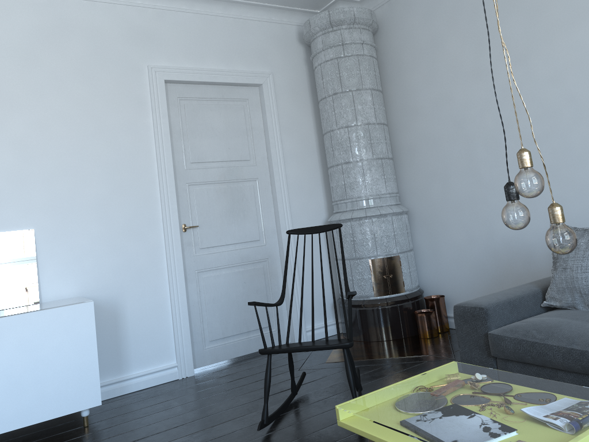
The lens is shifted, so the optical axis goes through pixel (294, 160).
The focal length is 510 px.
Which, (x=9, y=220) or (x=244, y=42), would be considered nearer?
(x=9, y=220)

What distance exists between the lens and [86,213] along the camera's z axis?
3.71m

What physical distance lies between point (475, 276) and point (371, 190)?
108 cm

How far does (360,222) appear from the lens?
4.30 m

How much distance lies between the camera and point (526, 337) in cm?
243

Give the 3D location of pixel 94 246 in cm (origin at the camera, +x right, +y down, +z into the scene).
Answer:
(-146, 63, 369)

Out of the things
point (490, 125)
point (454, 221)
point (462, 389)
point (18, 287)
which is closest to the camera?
point (18, 287)

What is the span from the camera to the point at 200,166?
14.1 ft

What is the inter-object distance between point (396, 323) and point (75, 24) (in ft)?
11.4

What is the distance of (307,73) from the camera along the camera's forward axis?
5007mm

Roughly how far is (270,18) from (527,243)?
3002 mm

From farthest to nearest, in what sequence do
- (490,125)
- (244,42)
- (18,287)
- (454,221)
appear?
(244,42), (454,221), (490,125), (18,287)

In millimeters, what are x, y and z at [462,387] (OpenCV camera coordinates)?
(3152, 4265, 9521)

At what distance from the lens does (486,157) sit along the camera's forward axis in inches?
154

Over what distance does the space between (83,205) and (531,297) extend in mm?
3033

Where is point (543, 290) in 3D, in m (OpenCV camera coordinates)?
(1.43, 0.75, 2.91)

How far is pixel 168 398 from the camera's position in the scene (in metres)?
3.38

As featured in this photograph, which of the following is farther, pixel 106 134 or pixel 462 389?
pixel 462 389

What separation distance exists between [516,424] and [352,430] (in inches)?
361

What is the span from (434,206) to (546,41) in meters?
1.61

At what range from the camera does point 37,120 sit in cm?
365

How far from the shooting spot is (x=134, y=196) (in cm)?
391

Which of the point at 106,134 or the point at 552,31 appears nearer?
the point at 552,31
